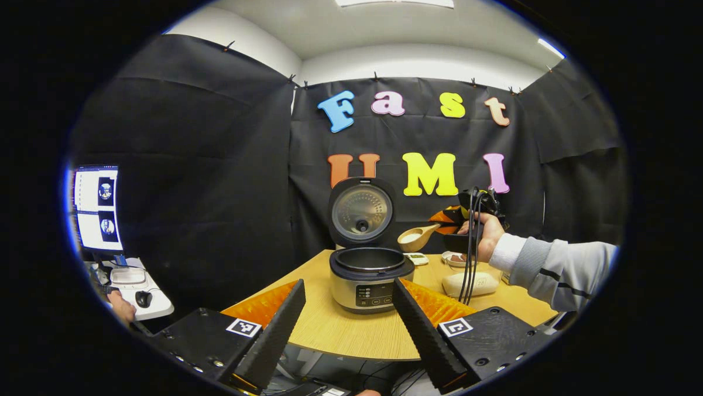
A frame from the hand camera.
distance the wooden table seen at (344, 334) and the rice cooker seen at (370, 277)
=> 16.4 cm
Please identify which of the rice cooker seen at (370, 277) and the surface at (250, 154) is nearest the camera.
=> the rice cooker seen at (370, 277)
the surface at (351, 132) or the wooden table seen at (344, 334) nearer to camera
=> the wooden table seen at (344, 334)
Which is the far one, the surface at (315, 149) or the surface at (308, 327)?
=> the surface at (315, 149)
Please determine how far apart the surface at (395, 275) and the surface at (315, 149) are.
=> 102.5 cm
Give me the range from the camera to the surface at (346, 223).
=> 57.6 cm
